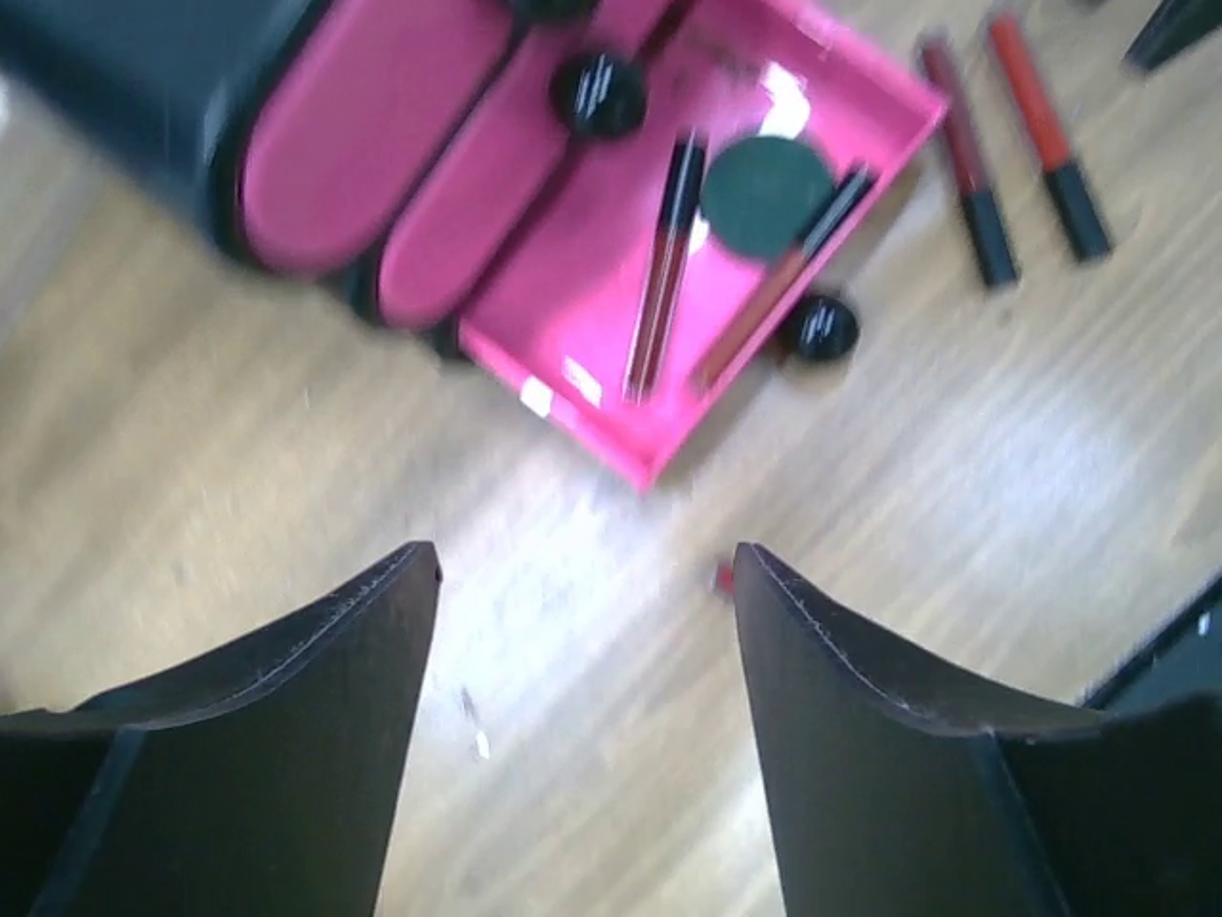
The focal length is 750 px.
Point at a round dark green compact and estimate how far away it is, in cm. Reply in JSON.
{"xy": [766, 182], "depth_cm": 28.7}
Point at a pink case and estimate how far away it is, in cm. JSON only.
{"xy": [499, 209], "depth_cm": 24.1}
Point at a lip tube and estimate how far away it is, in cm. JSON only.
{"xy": [978, 199], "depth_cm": 27.9}
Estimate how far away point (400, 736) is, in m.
0.125
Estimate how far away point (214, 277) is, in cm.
35.3
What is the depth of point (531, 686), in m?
0.315
